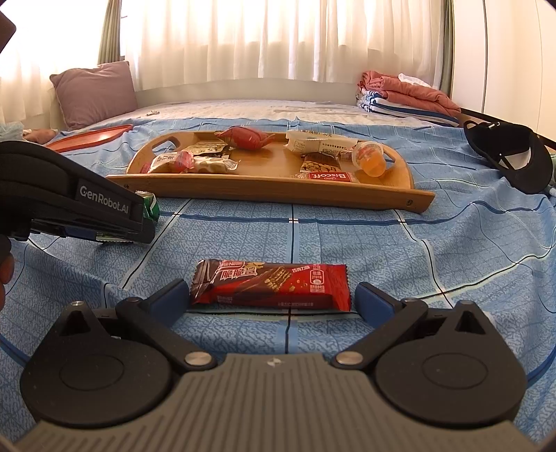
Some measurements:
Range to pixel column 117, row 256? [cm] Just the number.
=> 17.0
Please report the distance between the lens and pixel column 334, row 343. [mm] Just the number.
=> 113
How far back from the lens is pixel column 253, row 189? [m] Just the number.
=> 0.256
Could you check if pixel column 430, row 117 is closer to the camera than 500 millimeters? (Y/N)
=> N.
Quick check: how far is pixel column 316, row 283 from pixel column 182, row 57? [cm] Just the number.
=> 179.4
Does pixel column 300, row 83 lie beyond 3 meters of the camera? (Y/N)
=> N.
